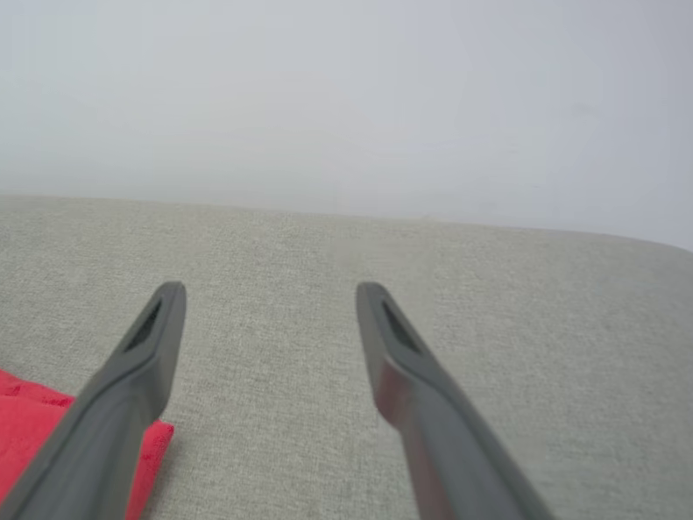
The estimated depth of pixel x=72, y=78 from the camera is five hundred twenty-two millimetres.
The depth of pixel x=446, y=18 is four hundred eighty-one millimetres.
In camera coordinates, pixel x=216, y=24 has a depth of four hundred eighty-two millimetres.
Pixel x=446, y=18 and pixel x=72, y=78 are four hundred seventy-three millimetres apart.
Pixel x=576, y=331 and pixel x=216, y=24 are four hundred seventy-four millimetres apart.
